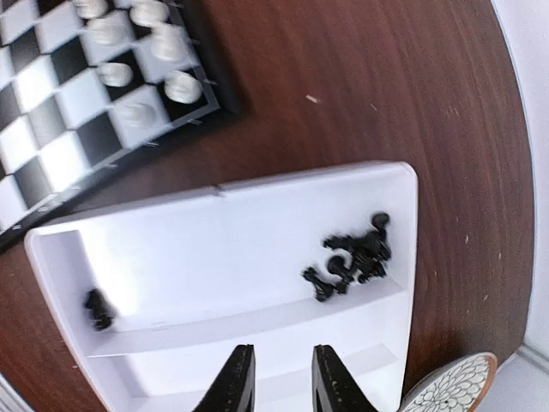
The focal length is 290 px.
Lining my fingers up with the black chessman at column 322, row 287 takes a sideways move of 3.3 cm to the right.
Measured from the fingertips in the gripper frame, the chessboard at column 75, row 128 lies 13.8 cm to the left, 7.0 cm up and 10.1 cm forward.
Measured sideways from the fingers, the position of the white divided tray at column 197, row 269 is 6.2 cm to the left.
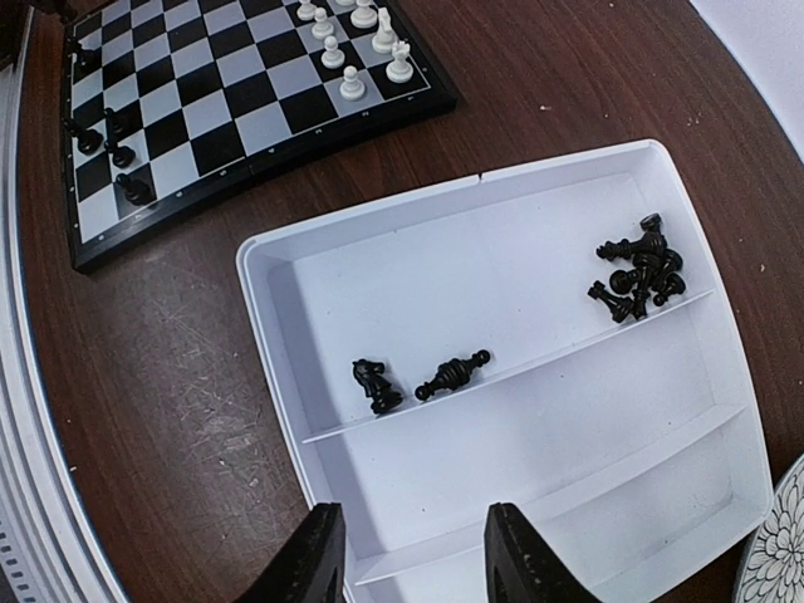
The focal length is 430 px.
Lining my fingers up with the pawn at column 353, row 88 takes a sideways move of 3.7 cm to the left.
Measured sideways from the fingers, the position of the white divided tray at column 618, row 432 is 12.8 cm to the right.
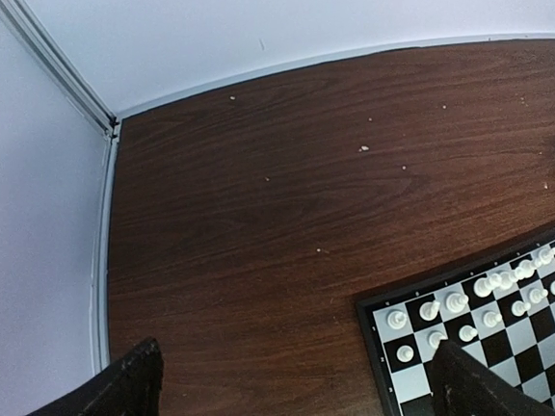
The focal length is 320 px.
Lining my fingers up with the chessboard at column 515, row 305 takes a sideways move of 22.4 cm to the right.
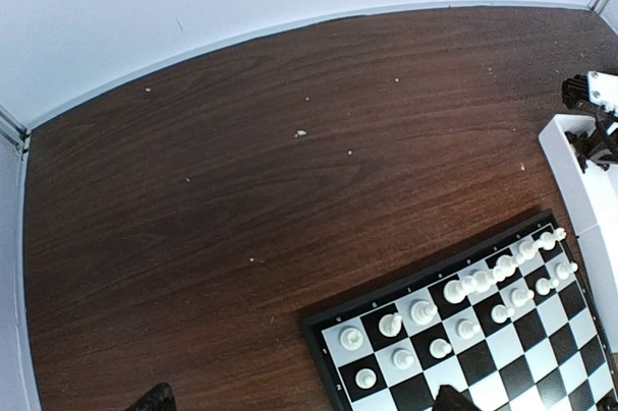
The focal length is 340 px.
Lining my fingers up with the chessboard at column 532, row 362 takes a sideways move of 20.6 cm to the right.
